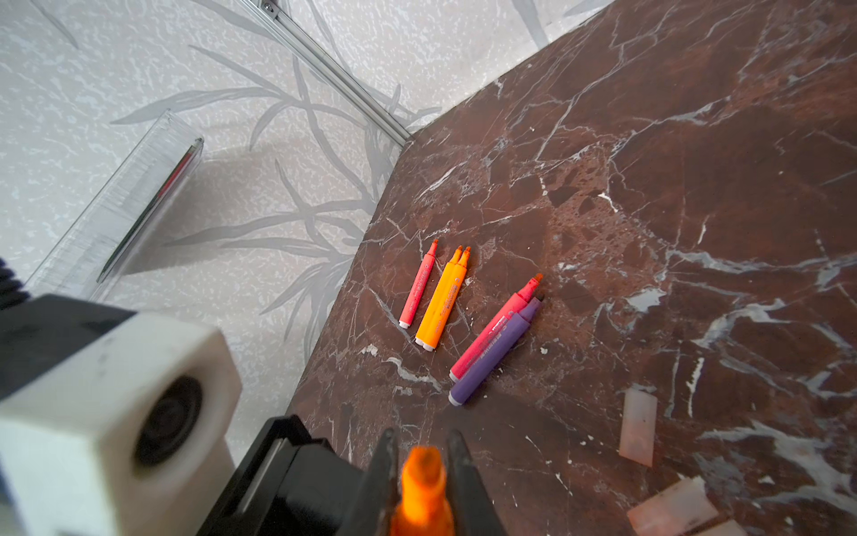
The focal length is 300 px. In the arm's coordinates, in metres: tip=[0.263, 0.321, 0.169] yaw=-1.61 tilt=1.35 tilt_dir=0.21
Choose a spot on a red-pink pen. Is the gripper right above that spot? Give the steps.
Red-pink pen: at (420, 284)
Where the gripper would land: (413, 442)
Gap right in the image: about -0.143 m, after correcting for the viewing angle (in raw pixels, the point is right of the landing spot)
Gap up in the image: about 0.240 m
Image right, in the arm's axes = (cos(yaw), sin(yaw)) = (cos(-1.61), sin(-1.61)) = (-0.039, -0.999)
Image up, in the arm's axes = (-sin(yaw), cos(yaw)) = (0.999, -0.039)
Move = gap right * image right + gap up * image up = -0.143 * (-0.039, -0.999) + 0.240 * (0.999, -0.039) = (0.245, 0.133) m
New position = tip + move = (0.263, 0.321) + (0.245, 0.133) = (0.508, 0.454) m
Distance to move = sqrt(0.245^2 + 0.133^2) = 0.279 m
Lined up (within 0.02 m)? 0.279 >= 0.02, so no
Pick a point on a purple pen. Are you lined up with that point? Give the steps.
Purple pen: at (494, 360)
Where the gripper would land: (413, 442)
Gap right in the image: about -0.056 m, after correcting for the viewing angle (in raw pixels, the point is right of the landing spot)
Gap up in the image: about 0.101 m
Image right, in the arm's axes = (cos(yaw), sin(yaw)) = (cos(-1.61), sin(-1.61)) = (-0.039, -0.999)
Image up, in the arm's axes = (-sin(yaw), cos(yaw)) = (0.999, -0.039)
Move = gap right * image right + gap up * image up = -0.056 * (-0.039, -0.999) + 0.101 * (0.999, -0.039) = (0.103, 0.052) m
New position = tip + move = (0.263, 0.321) + (0.103, 0.052) = (0.366, 0.373) m
Distance to move = sqrt(0.103^2 + 0.052^2) = 0.115 m
Lined up (within 0.02 m)? 0.115 >= 0.02, so no
